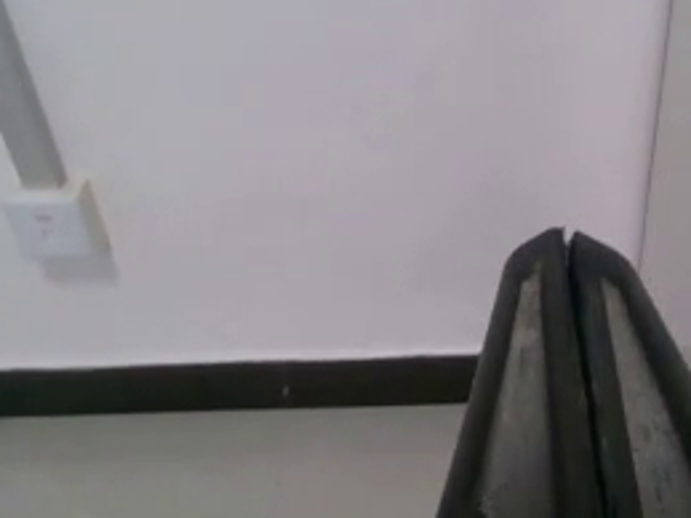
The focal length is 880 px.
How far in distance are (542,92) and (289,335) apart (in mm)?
335

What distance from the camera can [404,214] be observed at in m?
0.755

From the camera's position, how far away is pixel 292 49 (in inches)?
26.72

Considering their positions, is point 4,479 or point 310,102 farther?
point 4,479

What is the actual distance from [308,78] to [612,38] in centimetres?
23.5

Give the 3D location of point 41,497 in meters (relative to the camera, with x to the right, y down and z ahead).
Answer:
(-0.277, 0.222, 0.852)

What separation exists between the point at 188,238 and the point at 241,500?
0.245 metres

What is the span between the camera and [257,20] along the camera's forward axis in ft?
2.195

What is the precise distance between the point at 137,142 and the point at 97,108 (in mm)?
39

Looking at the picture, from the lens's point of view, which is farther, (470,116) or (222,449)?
(222,449)

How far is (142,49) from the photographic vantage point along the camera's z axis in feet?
2.267

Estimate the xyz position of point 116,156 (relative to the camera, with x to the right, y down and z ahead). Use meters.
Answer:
(-0.181, -0.082, 0.747)

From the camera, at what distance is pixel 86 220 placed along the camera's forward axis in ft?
2.515

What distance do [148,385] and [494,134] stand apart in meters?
0.421

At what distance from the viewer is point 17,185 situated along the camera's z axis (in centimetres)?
76.6

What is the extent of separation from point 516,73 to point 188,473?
479 millimetres

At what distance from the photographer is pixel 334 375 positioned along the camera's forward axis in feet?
2.805

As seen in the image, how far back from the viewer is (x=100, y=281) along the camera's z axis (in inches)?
32.46

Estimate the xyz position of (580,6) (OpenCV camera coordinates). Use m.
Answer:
(0.174, -0.188, 0.635)

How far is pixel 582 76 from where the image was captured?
2.183ft
